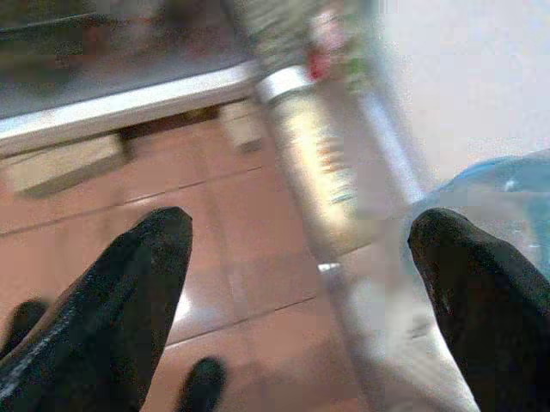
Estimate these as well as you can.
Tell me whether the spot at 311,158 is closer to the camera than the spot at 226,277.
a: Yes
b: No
a
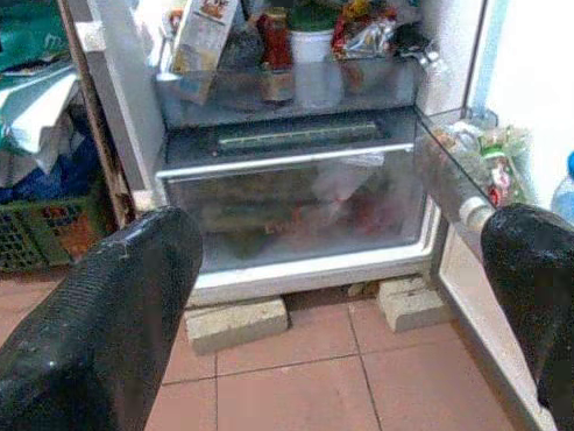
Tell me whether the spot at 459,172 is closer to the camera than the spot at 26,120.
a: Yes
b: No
a
